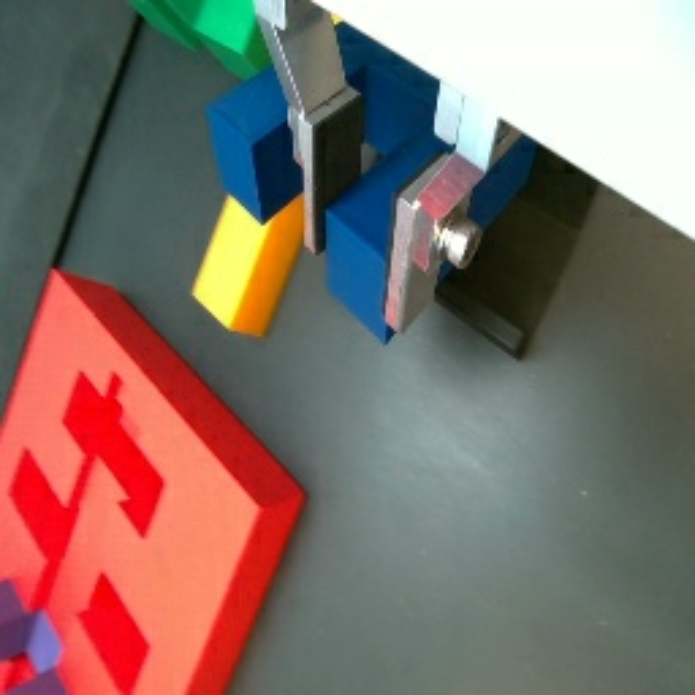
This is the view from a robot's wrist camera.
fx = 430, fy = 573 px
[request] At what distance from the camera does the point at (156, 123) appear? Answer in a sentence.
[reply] Along the camera's viewing axis, the point at (156, 123) is 366 mm out.
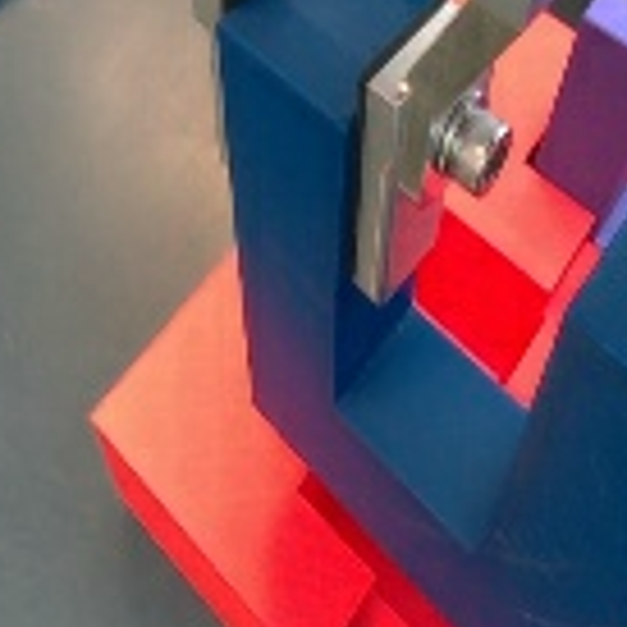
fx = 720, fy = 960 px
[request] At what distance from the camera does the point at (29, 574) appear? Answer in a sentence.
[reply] Along the camera's viewing axis, the point at (29, 574) is 260 mm out.
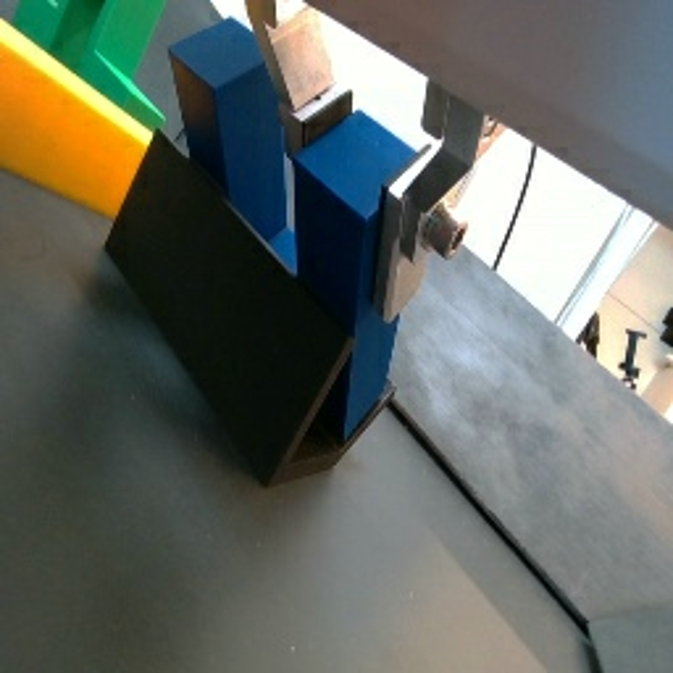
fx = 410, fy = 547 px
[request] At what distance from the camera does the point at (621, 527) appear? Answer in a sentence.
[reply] Along the camera's viewing axis, the point at (621, 527) is 328 mm out.
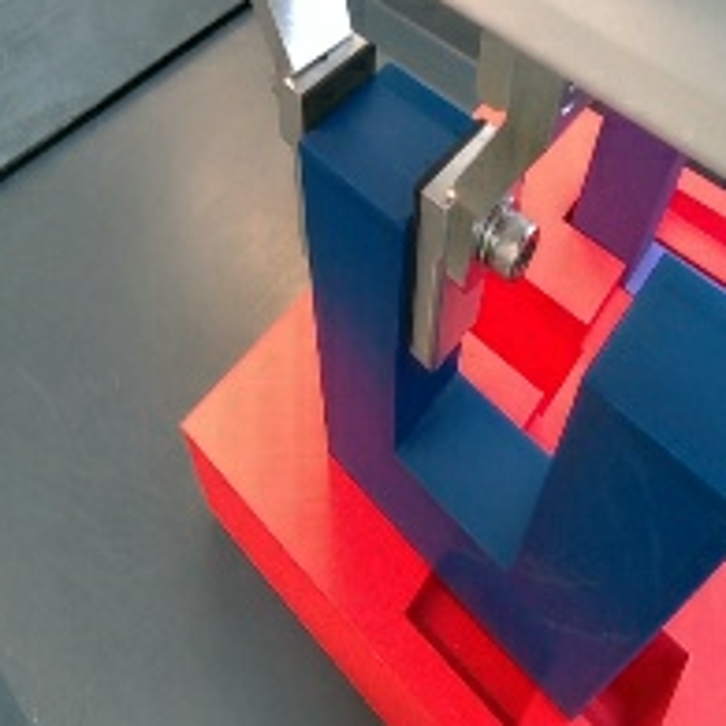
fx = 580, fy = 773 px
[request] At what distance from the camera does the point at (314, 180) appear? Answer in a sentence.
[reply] Along the camera's viewing axis, the point at (314, 180) is 133 mm out.
